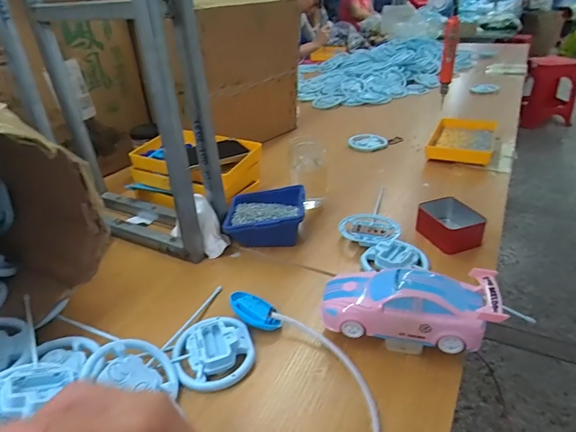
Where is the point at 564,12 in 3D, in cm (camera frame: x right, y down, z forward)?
(125.3, -92.2, 181.5)

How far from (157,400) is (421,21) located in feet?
6.434

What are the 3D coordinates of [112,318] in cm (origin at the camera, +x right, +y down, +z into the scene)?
(-26.2, 15.4, 59.8)

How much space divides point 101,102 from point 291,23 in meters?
0.497

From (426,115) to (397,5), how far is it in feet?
3.289

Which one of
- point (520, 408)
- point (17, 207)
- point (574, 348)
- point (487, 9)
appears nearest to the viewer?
point (17, 207)

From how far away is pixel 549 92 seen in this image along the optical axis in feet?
5.263

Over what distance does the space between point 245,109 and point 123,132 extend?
31.0cm

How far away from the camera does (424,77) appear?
55.32 inches

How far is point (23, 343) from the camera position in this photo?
0.488 metres

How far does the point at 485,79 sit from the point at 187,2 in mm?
1178

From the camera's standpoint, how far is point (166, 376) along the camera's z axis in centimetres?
47.8

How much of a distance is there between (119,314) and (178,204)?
0.187 meters

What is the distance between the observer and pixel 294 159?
0.781 m

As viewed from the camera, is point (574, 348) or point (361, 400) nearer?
point (361, 400)

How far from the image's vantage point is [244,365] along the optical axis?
49.1cm

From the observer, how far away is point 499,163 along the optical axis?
34.02 inches

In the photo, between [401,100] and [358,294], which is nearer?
[358,294]

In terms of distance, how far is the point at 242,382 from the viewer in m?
0.485

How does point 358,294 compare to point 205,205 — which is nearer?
point 358,294

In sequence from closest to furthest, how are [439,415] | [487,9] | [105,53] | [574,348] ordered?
[439,415]
[105,53]
[574,348]
[487,9]

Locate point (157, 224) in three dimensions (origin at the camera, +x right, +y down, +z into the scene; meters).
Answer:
(-0.258, 0.017, 0.792)

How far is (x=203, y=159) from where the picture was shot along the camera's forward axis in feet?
2.121
